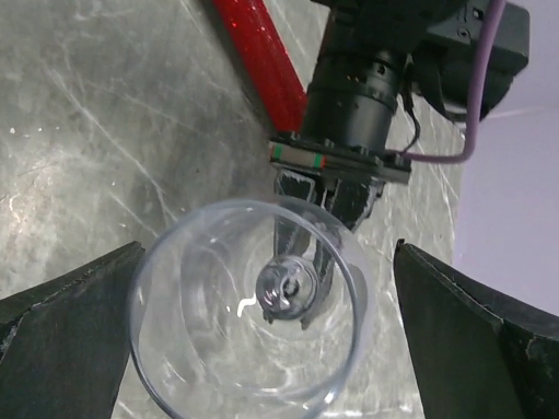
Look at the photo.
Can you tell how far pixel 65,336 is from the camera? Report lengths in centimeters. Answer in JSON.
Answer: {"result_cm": 9.6}
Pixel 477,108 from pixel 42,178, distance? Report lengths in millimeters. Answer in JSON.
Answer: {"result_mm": 275}
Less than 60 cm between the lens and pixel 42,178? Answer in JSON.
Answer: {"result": true}
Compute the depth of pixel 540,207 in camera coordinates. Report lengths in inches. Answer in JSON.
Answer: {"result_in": 24.2}
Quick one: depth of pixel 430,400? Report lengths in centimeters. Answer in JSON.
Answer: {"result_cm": 11.2}
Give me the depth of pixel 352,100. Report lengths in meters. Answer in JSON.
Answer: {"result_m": 0.256}
